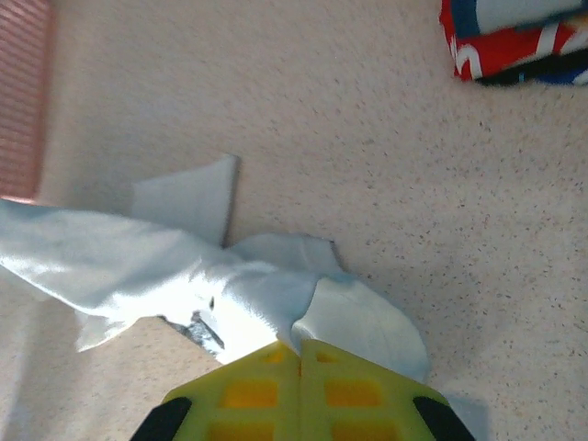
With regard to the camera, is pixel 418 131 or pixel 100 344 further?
pixel 100 344

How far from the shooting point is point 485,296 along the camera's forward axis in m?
0.29

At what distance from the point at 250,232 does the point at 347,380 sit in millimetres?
319

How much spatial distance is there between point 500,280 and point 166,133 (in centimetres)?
39.3

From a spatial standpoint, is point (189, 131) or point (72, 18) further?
point (72, 18)

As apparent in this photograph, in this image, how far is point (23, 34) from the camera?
512 millimetres

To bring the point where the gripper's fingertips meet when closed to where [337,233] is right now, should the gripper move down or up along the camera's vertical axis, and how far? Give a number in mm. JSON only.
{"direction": "up", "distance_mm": 25}

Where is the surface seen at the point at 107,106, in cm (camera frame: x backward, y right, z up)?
(-48.8, -25.7, 16.2)

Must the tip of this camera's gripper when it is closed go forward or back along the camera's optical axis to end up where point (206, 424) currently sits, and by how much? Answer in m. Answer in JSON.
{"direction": "back", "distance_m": 0.034}

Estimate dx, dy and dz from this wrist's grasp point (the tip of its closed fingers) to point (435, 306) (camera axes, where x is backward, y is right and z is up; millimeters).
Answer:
(-216, 119, -36)

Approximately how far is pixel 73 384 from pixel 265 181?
370 millimetres

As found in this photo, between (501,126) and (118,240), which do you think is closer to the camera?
(501,126)

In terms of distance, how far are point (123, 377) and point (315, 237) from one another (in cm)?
29.5

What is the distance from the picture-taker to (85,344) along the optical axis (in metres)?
0.46

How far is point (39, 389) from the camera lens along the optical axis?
485 mm

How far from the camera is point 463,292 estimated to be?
302mm

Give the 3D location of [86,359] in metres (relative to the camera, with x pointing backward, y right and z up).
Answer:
(-0.457, -0.268, -0.174)

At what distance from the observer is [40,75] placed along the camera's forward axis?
1.773 ft

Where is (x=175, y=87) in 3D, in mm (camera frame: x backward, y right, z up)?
(-445, -148, 170)

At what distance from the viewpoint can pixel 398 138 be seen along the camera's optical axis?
1.100 ft

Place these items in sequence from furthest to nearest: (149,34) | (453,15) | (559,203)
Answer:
1. (149,34)
2. (559,203)
3. (453,15)

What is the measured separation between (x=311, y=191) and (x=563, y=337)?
0.24 metres

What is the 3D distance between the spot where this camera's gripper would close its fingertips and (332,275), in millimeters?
249

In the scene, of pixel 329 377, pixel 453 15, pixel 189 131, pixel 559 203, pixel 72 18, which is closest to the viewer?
pixel 329 377

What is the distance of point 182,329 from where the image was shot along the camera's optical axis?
39.5 centimetres

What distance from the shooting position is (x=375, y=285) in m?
0.33

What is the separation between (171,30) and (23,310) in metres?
0.44
